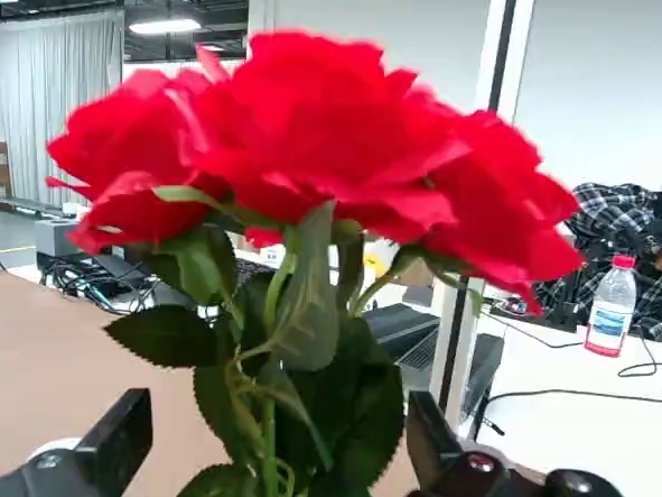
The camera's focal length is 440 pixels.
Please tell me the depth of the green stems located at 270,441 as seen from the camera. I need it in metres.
0.134

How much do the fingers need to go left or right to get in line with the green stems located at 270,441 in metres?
left: 0.002

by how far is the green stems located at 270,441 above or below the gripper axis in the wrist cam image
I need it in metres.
down: 0.005

